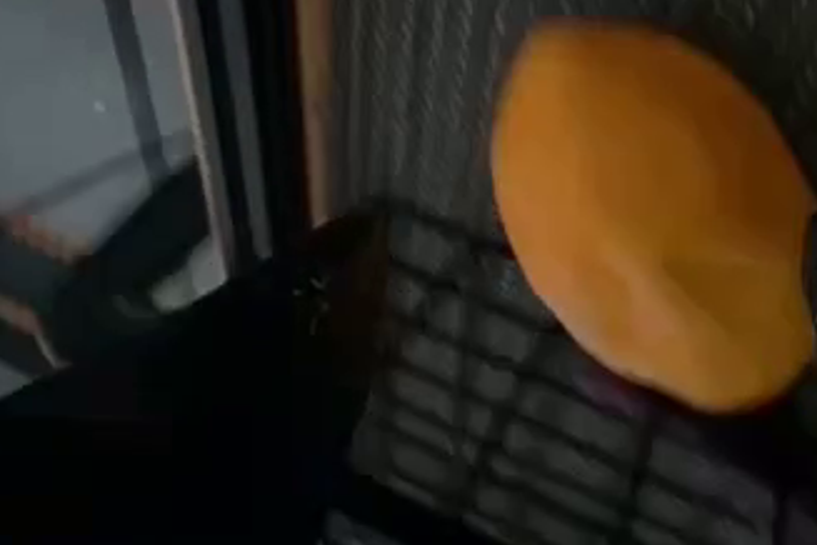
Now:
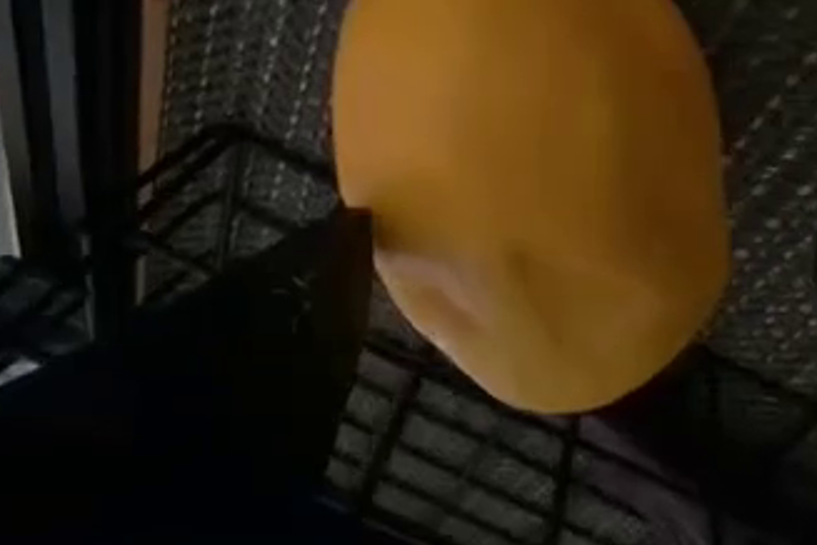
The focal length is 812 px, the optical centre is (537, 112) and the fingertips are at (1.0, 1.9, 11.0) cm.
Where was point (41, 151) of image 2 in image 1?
[242, 231]
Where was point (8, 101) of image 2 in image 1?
[220, 204]
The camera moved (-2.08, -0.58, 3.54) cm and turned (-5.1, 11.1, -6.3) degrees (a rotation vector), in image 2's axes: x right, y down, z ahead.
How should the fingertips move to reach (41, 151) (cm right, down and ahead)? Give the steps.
In image 1: (242, 231)
Lens distortion: small
Corrected for the turn = (242, 231) rotated by (5.1, -11.1, 6.3) degrees = (43, 121)
Parallax in y = 121 − 151 = -30 px
Pixels from centre = 121 − 112 = 9 px
Depth = (focal length × move down − pixels from centre × move ahead) / parallax = (812 × (-0.58) − 9 × 3.54) / (-30) = (-470.96 − 31.86) / (-30) = -502.82 / (-30) = 16.8 cm
Right of the camera = (x − centre x) × depth / focal length = (41 − 537) × 16.8 / 812 = -10.3 cm
Down from the camera = (y − centre y) × depth / focal length = (151 − 112) × 16.8 / 812 = 0.8 cm
Offset = (right, down, depth) − fingertips = (-10.3, 0.8, 16.8) − (1.0, 1.9, 11.0) = (-11.3, -1.1, 5.8) cm
Between the fingers? no
